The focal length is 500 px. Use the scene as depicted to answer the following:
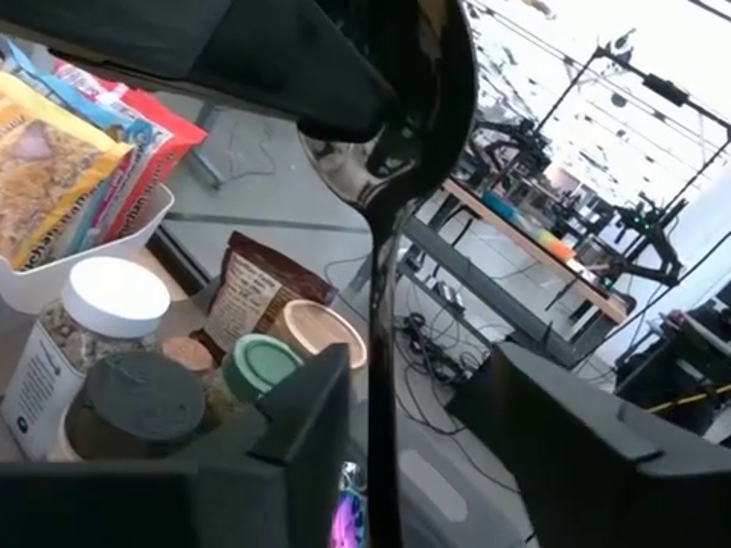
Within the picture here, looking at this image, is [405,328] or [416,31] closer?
[416,31]

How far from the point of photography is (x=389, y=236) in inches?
4.10

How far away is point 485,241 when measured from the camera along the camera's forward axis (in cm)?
340.2

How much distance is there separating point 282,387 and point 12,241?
0.287 m

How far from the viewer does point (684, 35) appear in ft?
10.710

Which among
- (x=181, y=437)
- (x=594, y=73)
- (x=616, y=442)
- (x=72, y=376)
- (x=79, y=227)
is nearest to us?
(x=616, y=442)

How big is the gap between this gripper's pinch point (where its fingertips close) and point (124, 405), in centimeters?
12.3

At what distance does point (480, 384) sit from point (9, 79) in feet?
7.784

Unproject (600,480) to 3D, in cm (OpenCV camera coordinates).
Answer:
(3.2, 2.8, 6.5)

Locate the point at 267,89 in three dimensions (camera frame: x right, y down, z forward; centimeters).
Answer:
(-1.9, -3.7, 9.7)

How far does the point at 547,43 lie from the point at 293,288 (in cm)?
409.2

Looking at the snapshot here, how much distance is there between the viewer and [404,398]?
221.0 cm

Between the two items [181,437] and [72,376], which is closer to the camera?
[181,437]

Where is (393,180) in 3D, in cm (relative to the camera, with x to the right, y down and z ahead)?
(0.6, -2.0, 10.6)

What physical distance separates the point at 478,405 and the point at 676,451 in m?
2.429

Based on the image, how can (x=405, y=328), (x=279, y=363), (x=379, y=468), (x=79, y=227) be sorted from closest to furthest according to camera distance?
(x=379, y=468), (x=279, y=363), (x=79, y=227), (x=405, y=328)

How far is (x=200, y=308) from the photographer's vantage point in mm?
347

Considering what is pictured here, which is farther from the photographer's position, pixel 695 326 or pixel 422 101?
pixel 695 326

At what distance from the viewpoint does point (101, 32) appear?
87 mm

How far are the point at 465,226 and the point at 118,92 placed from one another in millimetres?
3239

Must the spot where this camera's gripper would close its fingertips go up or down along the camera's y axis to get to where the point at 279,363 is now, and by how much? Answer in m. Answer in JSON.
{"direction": "down", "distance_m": 0.028}

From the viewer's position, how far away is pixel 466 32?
9.6 centimetres

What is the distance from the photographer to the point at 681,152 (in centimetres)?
327.4

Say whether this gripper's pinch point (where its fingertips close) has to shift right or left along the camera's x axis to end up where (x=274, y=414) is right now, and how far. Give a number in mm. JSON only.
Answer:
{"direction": "left", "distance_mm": 25}

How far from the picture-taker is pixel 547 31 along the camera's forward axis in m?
3.720

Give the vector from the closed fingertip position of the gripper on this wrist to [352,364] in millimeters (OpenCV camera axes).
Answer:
(-20, 36, 191)

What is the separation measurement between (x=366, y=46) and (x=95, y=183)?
0.875 feet
